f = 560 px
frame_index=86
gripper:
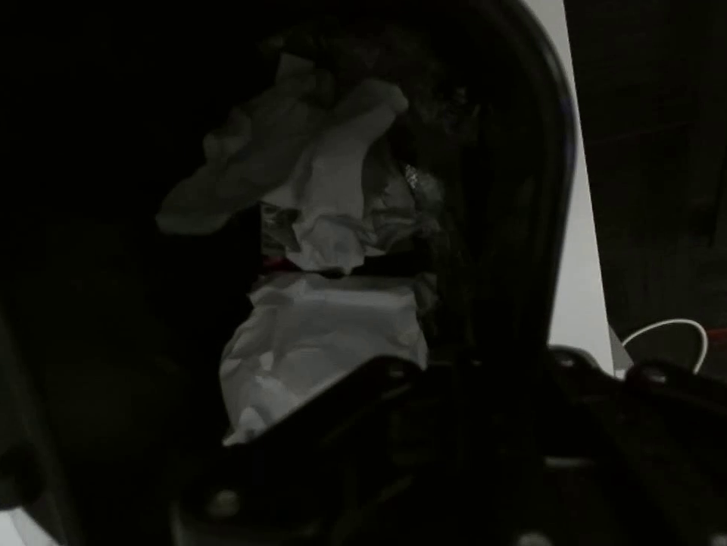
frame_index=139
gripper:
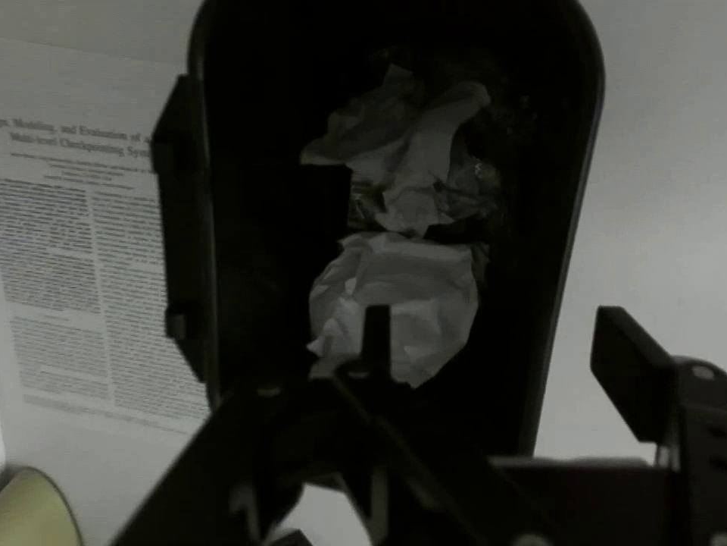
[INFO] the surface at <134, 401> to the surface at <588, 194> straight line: 14.9 inches
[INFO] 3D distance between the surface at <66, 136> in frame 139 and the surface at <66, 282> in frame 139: 4.4 inches
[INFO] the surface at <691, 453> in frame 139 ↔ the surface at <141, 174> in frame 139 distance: 14.9 inches
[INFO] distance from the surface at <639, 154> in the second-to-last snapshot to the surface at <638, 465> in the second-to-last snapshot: 47.9 inches
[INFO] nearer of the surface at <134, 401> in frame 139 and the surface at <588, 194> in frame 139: The surface at <588, 194> in frame 139
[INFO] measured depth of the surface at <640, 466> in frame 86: 3.3 inches
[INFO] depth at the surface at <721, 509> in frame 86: 2.9 inches
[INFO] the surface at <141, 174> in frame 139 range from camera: 15.3 inches
